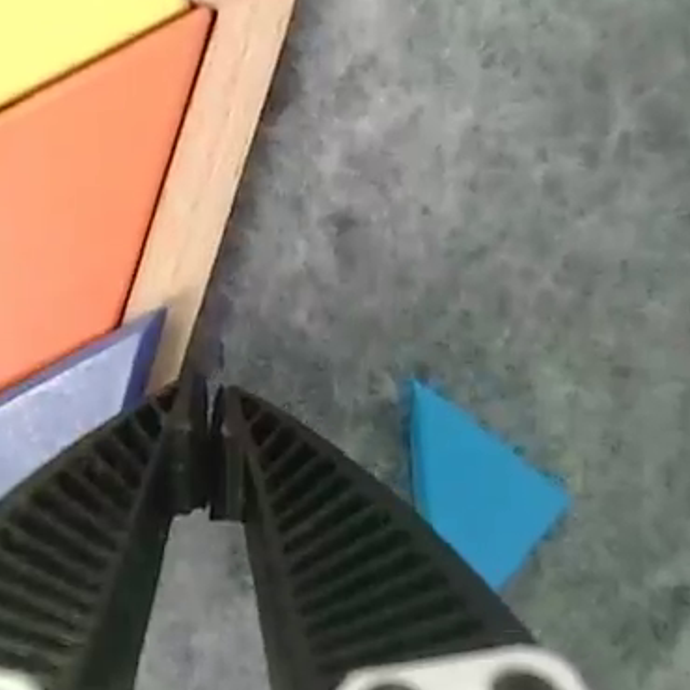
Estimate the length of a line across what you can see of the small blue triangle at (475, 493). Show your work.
True size ~ 2.8 cm
Opposite edges: (409, 440), (538, 544)
Size in pixels = sqrt((538 - 409)**2 + (544 - 440)**2) = 166 px
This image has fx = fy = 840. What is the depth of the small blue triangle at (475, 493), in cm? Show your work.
Depth = focal length * true size / size in pixels = 840 * 2.8 / 166 = 14.2 cm
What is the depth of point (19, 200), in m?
0.121
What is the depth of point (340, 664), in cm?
7.9
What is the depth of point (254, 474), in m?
0.107
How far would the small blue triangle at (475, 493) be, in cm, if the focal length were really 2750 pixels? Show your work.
Depth = focal length * true size / size in pixels = 2750 * 2.8 / 166 = 46.4 cm
